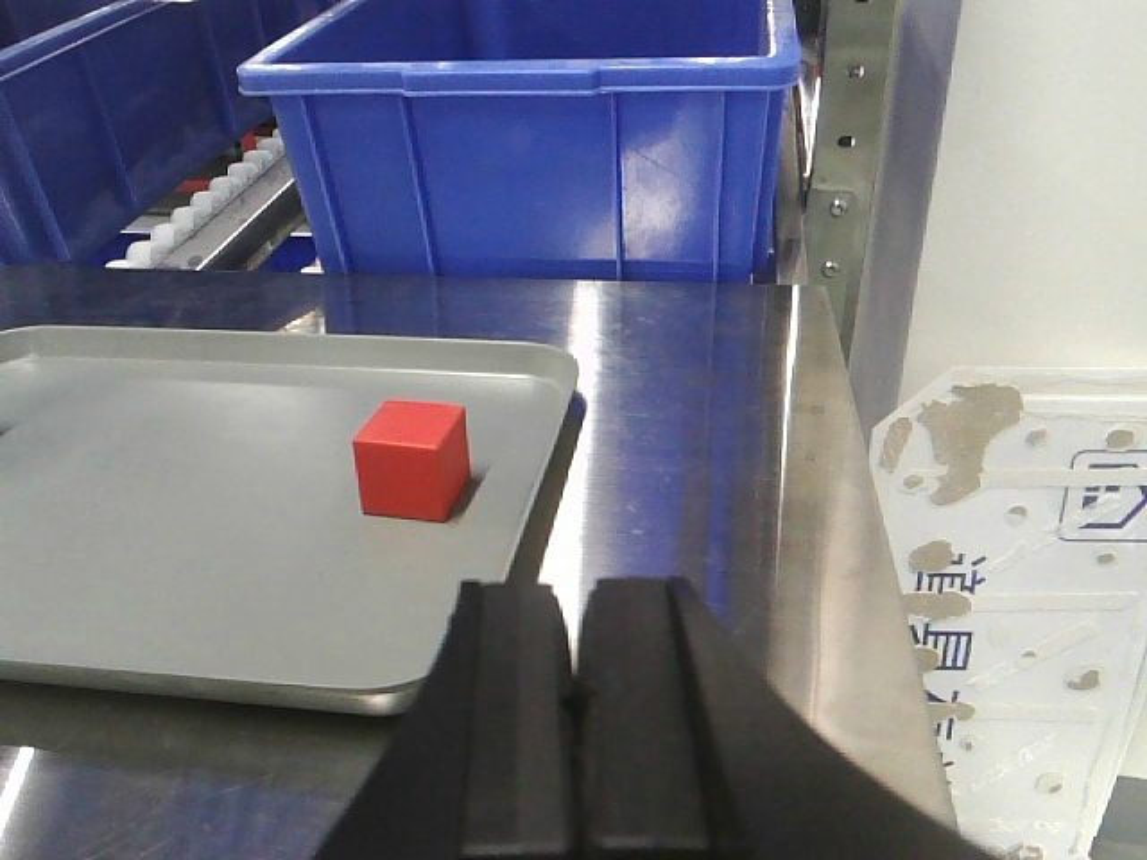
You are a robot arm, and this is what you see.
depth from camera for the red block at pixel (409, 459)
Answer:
approx. 341 millimeters
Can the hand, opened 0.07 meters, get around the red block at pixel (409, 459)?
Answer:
yep
